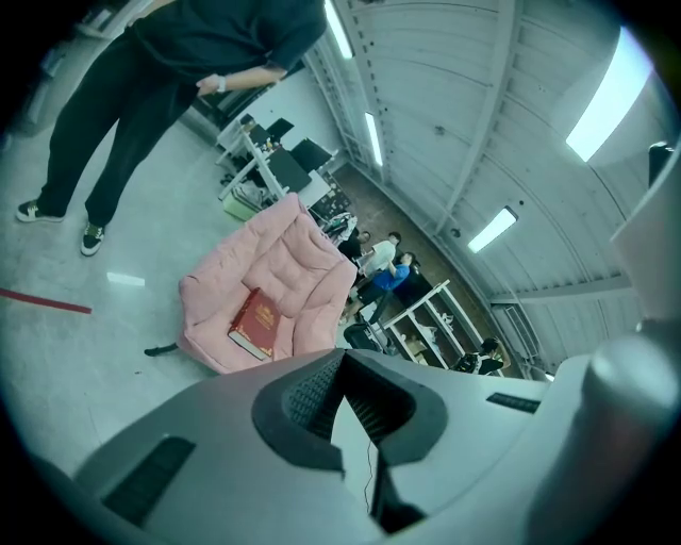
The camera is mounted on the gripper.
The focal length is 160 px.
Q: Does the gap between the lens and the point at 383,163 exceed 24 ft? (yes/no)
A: no
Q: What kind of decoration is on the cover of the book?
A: Gold-coloured markings
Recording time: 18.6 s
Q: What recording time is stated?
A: 18.6 s
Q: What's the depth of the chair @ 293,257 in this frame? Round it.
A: 3 ft
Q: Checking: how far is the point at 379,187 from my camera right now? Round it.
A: 13 ft
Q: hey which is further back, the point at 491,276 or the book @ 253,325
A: the point at 491,276
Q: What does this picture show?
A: A wide-angle view from a gripper in a large workshop-like room, with a red book on a pink armchair, a person in dark clothes standing nearby and other people in the background.
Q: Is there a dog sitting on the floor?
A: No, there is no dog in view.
